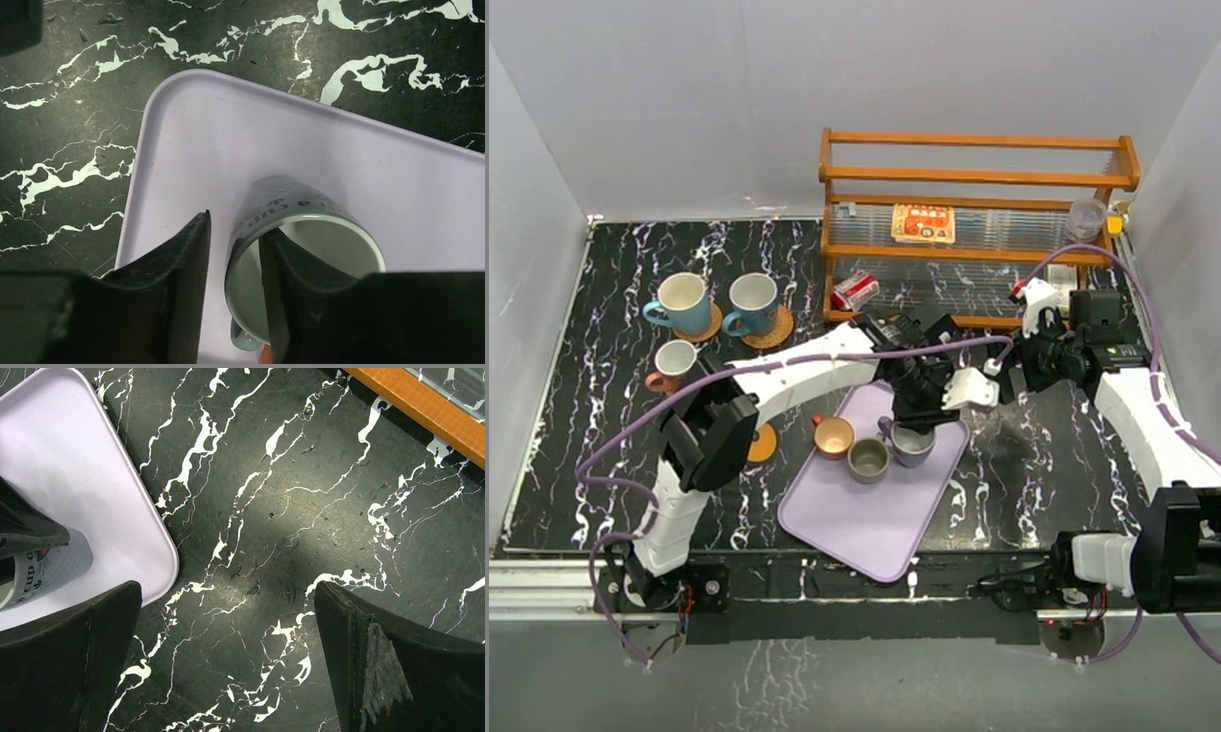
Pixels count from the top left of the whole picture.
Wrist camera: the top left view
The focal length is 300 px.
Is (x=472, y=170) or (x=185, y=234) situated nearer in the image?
(x=185, y=234)

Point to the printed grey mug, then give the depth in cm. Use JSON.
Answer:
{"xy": [303, 208], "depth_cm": 12.0}

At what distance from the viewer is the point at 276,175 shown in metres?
0.202

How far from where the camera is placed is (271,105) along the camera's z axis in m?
0.188

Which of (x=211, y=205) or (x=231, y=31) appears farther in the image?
(x=211, y=205)

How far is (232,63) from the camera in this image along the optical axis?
18.3cm

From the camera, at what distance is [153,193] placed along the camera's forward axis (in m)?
0.203

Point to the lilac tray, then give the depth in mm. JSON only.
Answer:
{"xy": [227, 121], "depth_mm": 190}

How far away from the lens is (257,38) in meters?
0.179

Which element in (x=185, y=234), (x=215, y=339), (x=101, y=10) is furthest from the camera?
(x=215, y=339)

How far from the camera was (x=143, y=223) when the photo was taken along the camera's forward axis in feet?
0.688

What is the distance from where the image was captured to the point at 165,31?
0.176 metres

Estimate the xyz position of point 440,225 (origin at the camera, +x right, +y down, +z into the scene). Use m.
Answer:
(0.149, 0.031, 0.216)

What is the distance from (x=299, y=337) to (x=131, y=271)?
44 mm

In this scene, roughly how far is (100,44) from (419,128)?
211mm

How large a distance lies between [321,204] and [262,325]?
0.062 m

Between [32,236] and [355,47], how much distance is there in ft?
0.837

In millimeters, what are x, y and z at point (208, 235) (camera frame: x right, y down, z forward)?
(-12, 23, 131)

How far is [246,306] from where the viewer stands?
0.442ft
